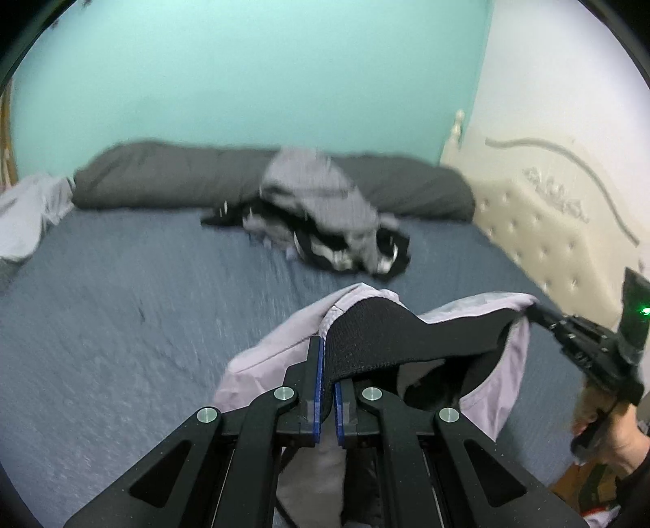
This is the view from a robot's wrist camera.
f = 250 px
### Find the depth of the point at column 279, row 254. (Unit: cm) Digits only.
67.8

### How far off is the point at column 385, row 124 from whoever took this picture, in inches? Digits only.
42.4

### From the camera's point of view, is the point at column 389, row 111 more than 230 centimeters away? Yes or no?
no

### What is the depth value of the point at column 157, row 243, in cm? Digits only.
60.4

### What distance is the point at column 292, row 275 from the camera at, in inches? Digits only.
24.2

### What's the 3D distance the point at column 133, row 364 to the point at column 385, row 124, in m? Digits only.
1.351

